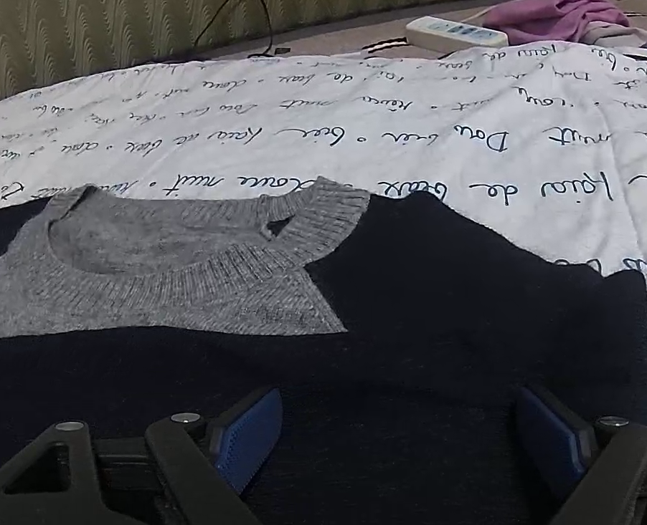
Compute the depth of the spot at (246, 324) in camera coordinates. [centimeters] Approximately 18 centimeters
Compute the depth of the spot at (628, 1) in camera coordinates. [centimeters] Approximately 117 centimeters
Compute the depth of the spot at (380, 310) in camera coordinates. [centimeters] Approximately 18 centimeters
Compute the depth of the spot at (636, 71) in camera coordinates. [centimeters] Approximately 37 centimeters
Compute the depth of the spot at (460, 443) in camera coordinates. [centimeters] Approximately 13 centimeters
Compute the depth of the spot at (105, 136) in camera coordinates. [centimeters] Approximately 42 centimeters
